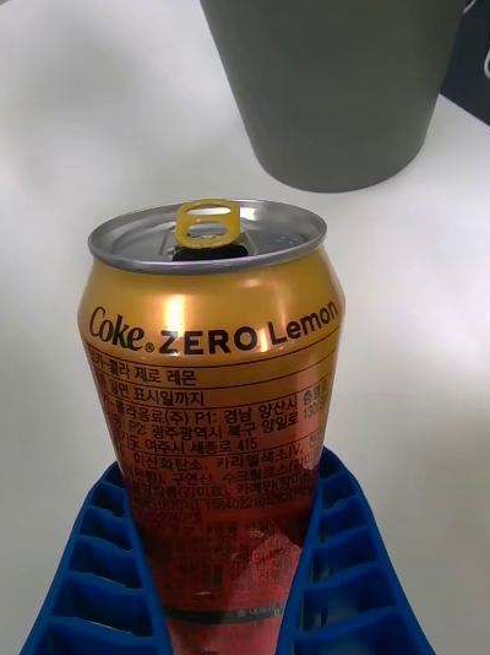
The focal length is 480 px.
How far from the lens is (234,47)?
1.041ft

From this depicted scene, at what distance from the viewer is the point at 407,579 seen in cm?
27.4

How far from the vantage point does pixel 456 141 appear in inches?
15.88

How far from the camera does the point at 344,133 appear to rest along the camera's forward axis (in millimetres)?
351

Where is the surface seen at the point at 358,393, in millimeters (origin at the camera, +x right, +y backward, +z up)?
(76, -327, -44)

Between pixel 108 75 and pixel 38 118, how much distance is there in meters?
0.098

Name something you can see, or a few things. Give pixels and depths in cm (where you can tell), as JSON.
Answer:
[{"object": "gray bin", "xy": [330, 44], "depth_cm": 28.4}, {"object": "can", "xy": [217, 411]}]

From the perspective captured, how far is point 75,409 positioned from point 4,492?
7.5 cm

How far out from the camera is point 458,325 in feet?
1.092

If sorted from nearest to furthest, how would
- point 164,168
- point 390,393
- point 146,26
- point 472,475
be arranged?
1. point 472,475
2. point 390,393
3. point 164,168
4. point 146,26

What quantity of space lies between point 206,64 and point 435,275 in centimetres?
36.1

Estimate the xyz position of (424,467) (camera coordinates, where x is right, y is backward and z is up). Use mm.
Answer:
(109, -298, -86)

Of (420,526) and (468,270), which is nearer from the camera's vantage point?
(420,526)

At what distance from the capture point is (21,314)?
16.25 inches

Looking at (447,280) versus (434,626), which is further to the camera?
(447,280)

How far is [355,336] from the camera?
34.5 cm

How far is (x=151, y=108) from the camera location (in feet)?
1.688

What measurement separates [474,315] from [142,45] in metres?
0.501
